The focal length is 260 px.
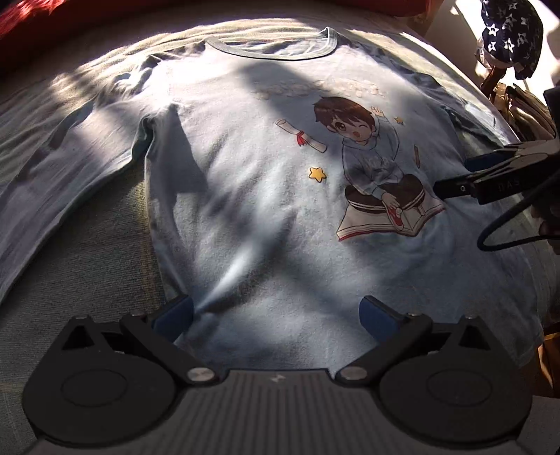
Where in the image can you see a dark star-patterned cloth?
(511, 31)

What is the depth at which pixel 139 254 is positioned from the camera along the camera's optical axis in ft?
0.504

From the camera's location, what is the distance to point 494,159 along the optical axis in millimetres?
225

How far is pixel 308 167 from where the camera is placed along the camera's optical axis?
19.8 cm

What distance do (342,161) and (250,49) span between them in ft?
0.696

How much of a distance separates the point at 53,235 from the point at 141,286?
9.2 centimetres

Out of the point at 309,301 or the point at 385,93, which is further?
the point at 385,93

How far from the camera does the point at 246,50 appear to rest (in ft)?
0.895

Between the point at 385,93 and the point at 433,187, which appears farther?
the point at 385,93

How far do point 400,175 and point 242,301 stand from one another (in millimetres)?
172

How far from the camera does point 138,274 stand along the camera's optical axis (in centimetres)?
14.8

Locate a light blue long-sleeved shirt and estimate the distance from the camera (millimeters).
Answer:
[244, 195], 180 millimeters

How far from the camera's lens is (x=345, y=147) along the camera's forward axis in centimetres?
21.0

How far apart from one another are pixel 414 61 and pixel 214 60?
392 millimetres

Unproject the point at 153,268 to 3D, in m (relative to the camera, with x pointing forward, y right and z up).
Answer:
(0.151, -0.078, -0.020)

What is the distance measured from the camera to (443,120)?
10.56 inches

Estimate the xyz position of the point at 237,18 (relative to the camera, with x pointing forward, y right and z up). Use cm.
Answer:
(33.3, -7.0, 38.2)

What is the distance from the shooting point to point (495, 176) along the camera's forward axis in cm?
15.4

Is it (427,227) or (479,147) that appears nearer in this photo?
(427,227)
